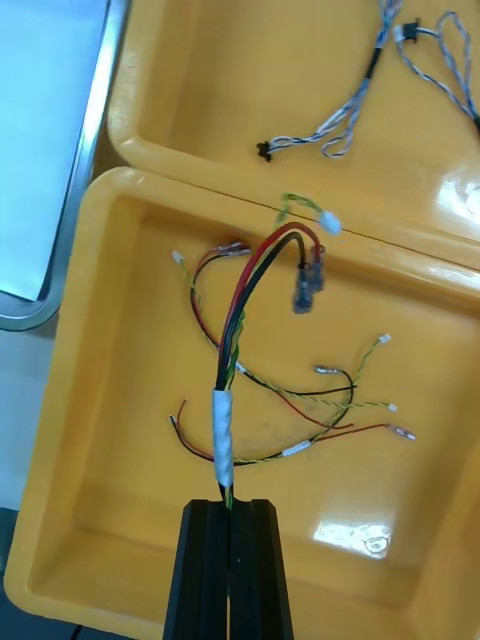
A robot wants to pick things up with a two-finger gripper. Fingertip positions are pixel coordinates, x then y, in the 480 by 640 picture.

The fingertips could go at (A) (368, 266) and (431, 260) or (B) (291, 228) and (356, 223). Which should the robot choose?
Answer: B

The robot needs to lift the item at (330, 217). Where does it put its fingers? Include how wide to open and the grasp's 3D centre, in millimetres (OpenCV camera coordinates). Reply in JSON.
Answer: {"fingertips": [[303, 240], [342, 200]], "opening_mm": 30, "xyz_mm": [51, -56, 221]}

